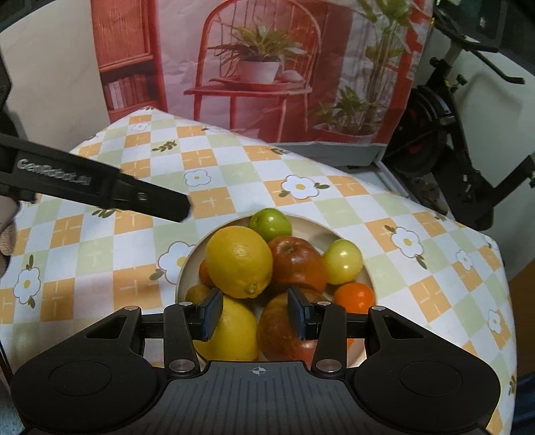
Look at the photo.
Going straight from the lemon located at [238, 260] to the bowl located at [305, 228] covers 12.6 cm.
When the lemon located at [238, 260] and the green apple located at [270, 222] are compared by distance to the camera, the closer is the lemon.
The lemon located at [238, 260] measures 5.3 cm across.
